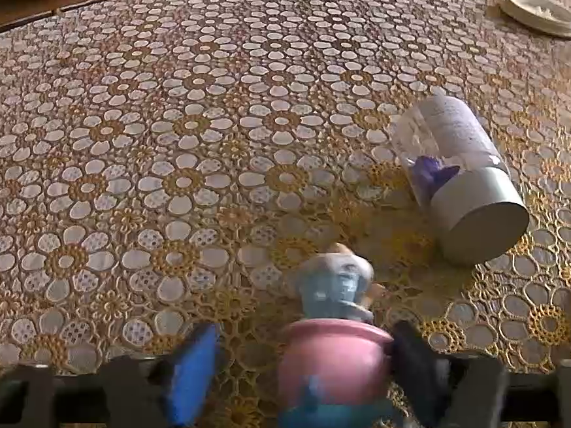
Pushing the white saucer at x=539, y=13 to the cylindrical container at x=470, y=199 moves it, in depth from the camera, closer
The cylindrical container at x=470, y=199 is the target; the vertical direction the white saucer at x=539, y=13 needs to travel in the image is down.
To bring the cylindrical container at x=470, y=199 to the horizontal middle of the image, push it to the left.
